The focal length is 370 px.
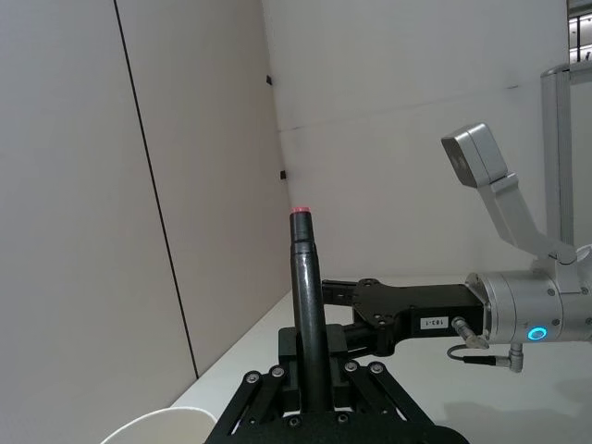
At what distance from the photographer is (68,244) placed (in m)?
0.36

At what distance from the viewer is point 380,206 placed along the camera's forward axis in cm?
77.2

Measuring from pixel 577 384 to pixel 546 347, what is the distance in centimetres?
7.7

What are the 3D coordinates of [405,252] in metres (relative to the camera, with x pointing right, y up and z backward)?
(0.231, -0.076, -0.778)

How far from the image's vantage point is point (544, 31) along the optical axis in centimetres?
60.2

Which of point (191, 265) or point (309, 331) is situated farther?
point (191, 265)

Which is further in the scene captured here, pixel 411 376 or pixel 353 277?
pixel 353 277

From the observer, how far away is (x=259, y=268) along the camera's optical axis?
0.71 metres

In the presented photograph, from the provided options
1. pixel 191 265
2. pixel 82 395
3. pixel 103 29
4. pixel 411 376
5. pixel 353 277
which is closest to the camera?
pixel 82 395

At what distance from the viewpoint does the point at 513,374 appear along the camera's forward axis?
45.0 cm

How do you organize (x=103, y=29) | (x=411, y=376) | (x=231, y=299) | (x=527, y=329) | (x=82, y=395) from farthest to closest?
(x=231, y=299) > (x=411, y=376) > (x=103, y=29) > (x=82, y=395) > (x=527, y=329)

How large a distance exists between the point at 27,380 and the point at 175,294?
196 millimetres

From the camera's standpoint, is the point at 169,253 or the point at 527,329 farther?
the point at 169,253

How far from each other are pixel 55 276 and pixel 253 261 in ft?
1.25

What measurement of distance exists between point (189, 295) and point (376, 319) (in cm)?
33.4

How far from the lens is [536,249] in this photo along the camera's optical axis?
0.27 meters

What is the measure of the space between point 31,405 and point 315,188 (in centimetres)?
60.9

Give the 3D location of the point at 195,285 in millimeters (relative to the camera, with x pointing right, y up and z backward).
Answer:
(-150, -102, -538)

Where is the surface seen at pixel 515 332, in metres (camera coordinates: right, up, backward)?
(0.165, -0.088, -0.274)

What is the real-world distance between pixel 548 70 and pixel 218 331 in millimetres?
700

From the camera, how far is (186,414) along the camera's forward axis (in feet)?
0.85

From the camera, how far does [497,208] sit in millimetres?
269

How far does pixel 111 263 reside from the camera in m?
0.41
